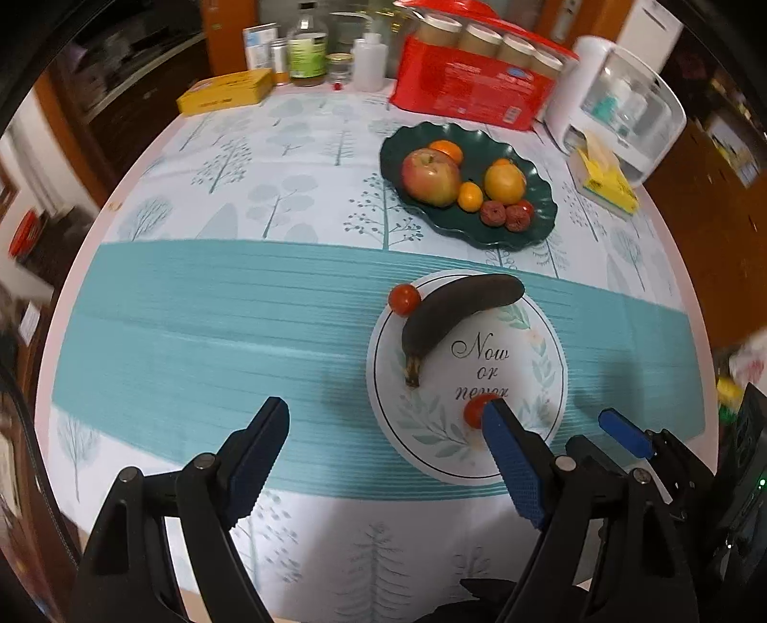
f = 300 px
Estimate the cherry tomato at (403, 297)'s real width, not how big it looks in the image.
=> 0.027 metres.
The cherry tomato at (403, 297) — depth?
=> 0.248 metres.
